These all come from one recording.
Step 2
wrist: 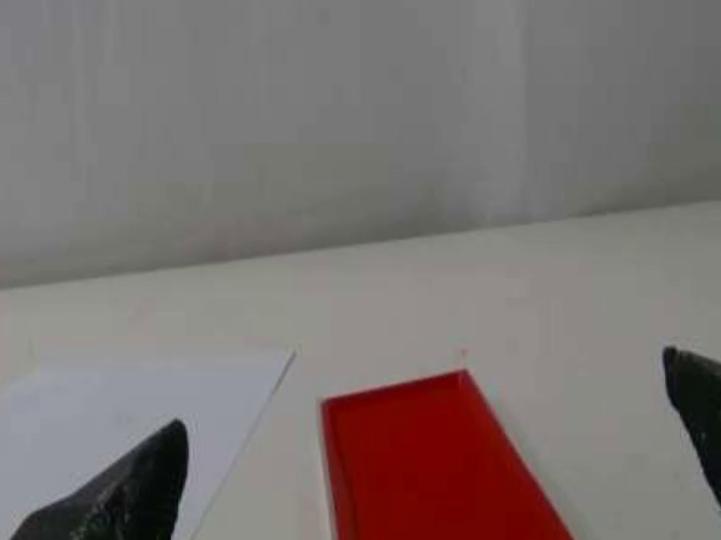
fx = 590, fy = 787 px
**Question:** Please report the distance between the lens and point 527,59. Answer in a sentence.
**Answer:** It's roughly 54.4 cm from the lens.

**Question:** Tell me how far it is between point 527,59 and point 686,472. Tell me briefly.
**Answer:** Straight line: 37.0 cm.

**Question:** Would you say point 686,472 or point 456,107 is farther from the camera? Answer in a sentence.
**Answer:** I'd go with point 456,107.

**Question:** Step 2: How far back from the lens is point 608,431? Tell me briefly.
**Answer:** Looks like 27.2 cm.

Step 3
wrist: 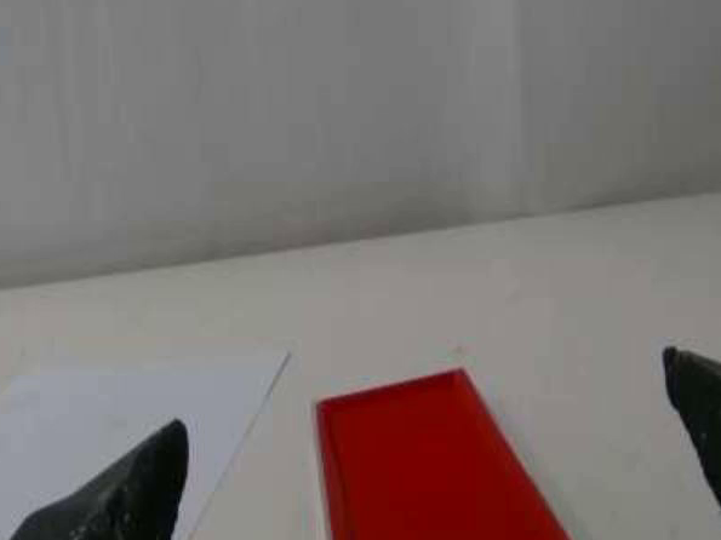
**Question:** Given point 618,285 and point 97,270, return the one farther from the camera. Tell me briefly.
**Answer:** Looks like point 97,270.

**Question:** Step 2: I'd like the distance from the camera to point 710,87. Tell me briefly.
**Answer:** Roughly 53.5 cm from the viewpoint.

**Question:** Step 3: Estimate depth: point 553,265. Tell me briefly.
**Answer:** 45.1 cm from the camera.

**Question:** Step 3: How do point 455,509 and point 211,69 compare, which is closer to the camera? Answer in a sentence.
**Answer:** That would be point 455,509.

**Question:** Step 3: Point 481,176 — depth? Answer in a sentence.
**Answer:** It's roughly 56.6 cm from the lens.

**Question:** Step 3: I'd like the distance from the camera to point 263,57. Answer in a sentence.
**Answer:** I'd estimate 55.8 cm.

